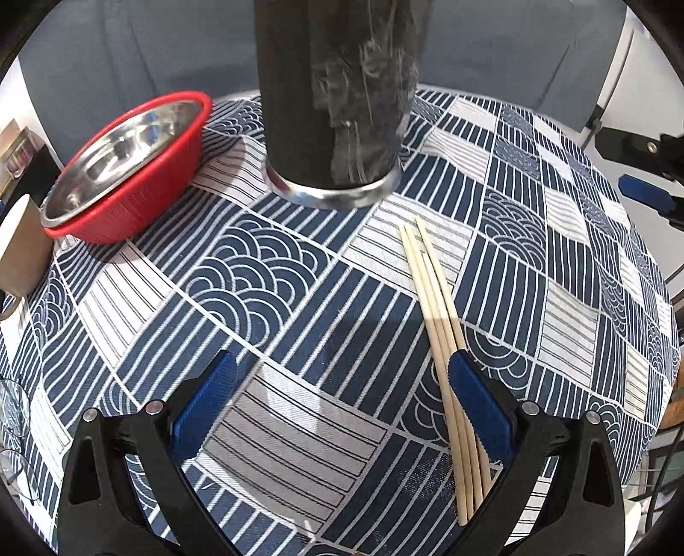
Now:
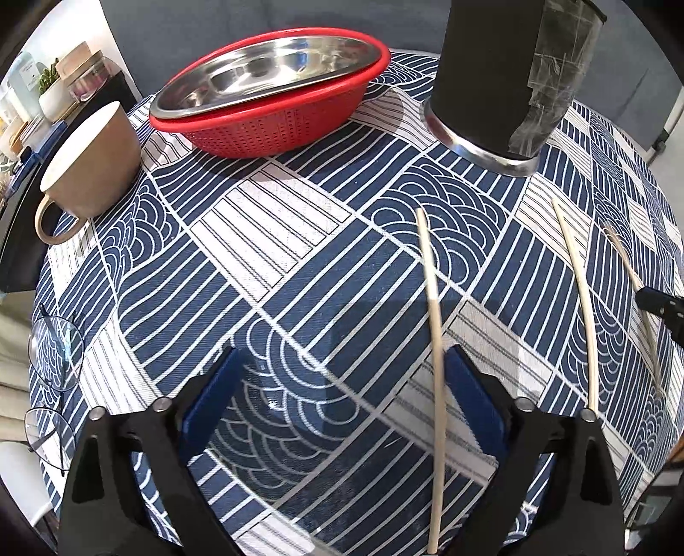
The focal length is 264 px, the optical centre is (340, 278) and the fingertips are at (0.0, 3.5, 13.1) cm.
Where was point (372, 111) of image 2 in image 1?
[212, 171]
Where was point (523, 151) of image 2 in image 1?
[356, 178]
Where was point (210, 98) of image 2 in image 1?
[87, 192]
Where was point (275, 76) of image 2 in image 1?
[136, 154]
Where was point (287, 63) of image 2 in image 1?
[143, 140]
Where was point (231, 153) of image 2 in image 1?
[100, 241]
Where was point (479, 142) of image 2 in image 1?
[302, 181]
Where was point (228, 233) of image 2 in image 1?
[98, 312]
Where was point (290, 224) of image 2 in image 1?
[132, 303]
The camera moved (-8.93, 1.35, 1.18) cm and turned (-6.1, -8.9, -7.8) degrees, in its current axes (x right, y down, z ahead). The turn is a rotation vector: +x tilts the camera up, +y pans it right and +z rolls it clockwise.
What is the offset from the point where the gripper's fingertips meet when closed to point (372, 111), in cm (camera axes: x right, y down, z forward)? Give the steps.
Match in image 1: (212, 171)
Lens distortion: too large to triangulate
Depth by eye ≈ 18.6 cm
Right of the camera ≈ 2.6 cm
Down from the camera ≈ -13.9 cm
From the fingertips = (right, down, depth) - fingertips = (2.6, -13.9, 18.6) - (0.0, 3.5, 13.1) = (2.6, -17.4, 5.5) cm
Between the fingers? no
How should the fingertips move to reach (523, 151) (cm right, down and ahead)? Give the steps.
Match in image 1: (356, 178)
Lens distortion: too large to triangulate
Depth by eye ≈ 14.2 cm
Right of the camera ≈ 13.5 cm
Down from the camera ≈ -9.4 cm
From the fingertips = (right, down, depth) - fingertips = (13.5, -9.4, 14.2) - (0.0, 3.5, 13.1) = (13.5, -12.9, 1.1) cm
Between the fingers? no
